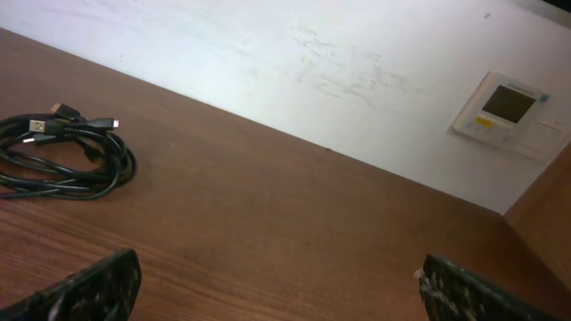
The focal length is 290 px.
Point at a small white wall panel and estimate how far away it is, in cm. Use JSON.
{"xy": [504, 109], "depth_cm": 55.9}
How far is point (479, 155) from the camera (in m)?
0.622
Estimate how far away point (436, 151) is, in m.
0.625
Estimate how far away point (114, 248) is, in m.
0.267
